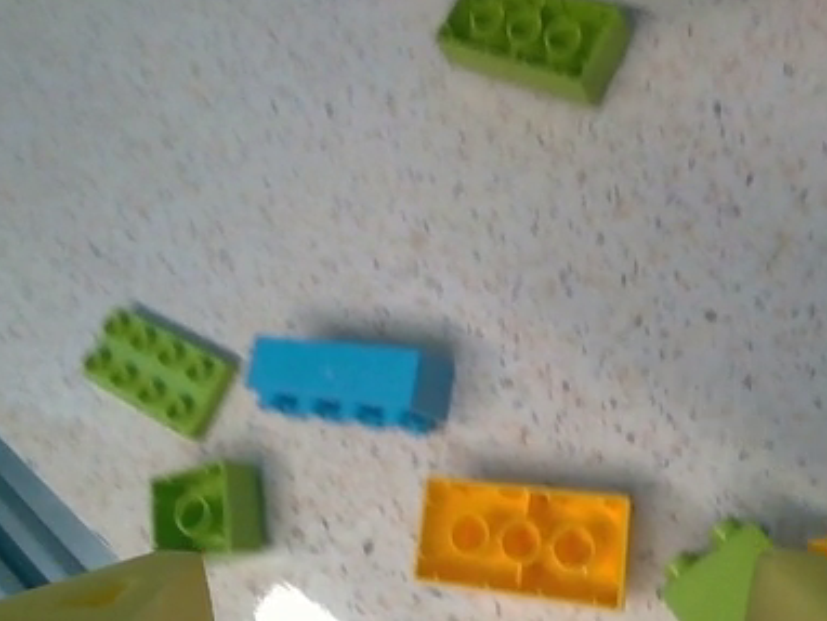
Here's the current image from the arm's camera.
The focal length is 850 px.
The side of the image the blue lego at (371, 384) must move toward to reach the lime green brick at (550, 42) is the right.
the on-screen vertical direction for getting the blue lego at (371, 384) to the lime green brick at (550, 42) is up
